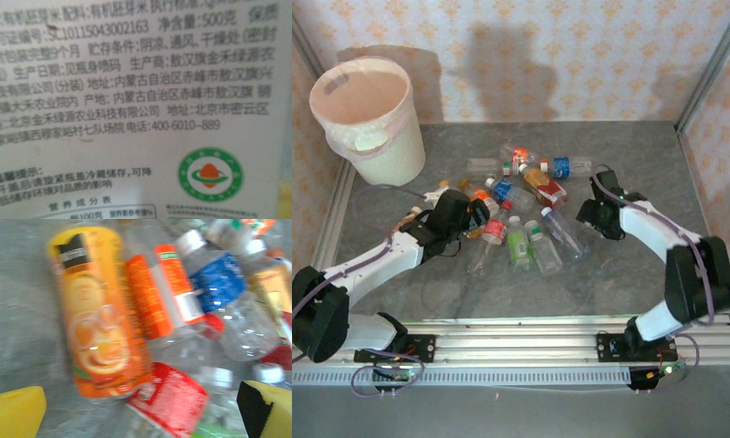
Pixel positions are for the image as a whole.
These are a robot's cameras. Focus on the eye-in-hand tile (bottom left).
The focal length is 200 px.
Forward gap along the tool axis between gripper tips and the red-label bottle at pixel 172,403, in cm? 4.1cm
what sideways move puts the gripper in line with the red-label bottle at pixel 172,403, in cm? right: 2.5cm
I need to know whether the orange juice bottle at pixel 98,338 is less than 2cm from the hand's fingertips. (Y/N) N
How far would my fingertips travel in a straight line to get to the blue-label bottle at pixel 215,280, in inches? 6.1in
